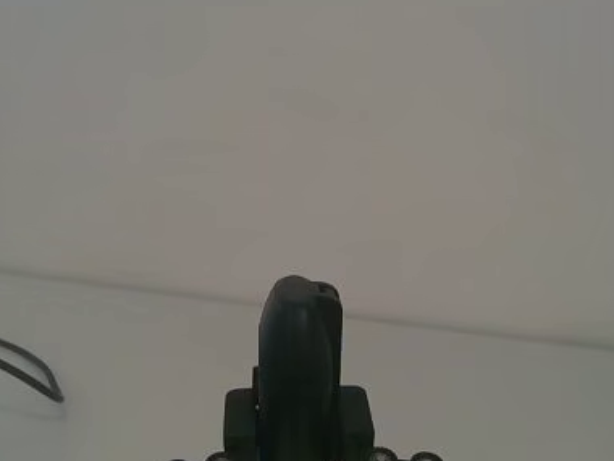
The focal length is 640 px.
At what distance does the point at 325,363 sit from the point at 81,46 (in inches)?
18.02

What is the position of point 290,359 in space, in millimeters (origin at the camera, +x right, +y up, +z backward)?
(-4, -32, -153)

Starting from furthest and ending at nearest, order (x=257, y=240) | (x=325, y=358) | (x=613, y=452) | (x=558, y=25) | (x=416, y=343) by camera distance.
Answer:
(x=257, y=240), (x=416, y=343), (x=558, y=25), (x=613, y=452), (x=325, y=358)

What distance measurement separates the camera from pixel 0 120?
1.872 ft

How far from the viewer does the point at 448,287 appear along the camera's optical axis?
1.786 feet

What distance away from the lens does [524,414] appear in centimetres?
42.6

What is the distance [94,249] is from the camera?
1.979 feet

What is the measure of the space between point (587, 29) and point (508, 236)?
0.518 ft

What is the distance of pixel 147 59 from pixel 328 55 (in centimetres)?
14.8

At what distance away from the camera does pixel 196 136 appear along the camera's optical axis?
53.8 cm

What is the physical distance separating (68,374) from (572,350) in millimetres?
395

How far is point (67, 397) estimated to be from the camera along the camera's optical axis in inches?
16.91

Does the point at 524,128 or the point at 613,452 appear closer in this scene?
the point at 613,452

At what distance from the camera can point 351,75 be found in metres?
0.494

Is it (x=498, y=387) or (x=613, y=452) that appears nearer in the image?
(x=613, y=452)

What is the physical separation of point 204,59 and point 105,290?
229 mm

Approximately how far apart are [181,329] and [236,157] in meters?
0.151

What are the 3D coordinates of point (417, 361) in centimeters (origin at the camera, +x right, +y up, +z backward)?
(8.5, -10.2, -48.9)

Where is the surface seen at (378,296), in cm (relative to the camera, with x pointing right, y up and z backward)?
(6.3, -5.9, -56.2)

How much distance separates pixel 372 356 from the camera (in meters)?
0.493

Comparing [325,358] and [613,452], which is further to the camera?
[613,452]

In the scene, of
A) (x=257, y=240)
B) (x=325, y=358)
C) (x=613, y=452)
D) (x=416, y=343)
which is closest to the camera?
(x=325, y=358)

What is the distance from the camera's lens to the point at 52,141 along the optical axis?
0.568m
